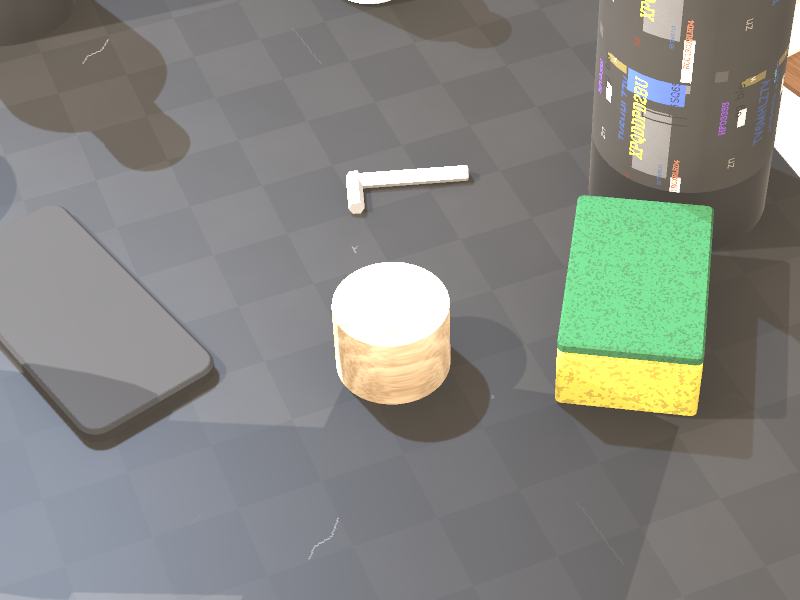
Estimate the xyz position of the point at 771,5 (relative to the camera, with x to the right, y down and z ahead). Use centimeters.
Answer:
(16.1, -12.8, 79.5)

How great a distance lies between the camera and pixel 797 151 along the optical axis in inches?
91.78

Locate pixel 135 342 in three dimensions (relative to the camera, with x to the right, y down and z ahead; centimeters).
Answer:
(-12.2, 2.0, 84.9)

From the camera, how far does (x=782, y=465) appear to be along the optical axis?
0.798 m

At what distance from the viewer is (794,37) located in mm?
2494

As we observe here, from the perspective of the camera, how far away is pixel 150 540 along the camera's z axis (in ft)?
2.557

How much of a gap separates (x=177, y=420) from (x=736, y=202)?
28.3cm

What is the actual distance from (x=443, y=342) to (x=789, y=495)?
0.539 ft

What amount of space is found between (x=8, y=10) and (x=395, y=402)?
0.344 metres

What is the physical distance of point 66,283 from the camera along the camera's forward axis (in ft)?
2.878

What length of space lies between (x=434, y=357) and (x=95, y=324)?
0.535 feet

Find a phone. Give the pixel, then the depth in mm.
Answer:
(90, 328), 856 mm

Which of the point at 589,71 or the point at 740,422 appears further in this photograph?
the point at 589,71

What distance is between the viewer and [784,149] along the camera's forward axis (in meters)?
2.335

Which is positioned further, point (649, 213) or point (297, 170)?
point (297, 170)

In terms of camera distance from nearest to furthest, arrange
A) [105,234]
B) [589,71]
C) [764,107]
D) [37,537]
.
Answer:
[37,537] → [764,107] → [105,234] → [589,71]

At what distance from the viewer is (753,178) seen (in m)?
0.872

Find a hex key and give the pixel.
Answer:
(398,179)

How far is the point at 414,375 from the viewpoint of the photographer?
32.19 inches
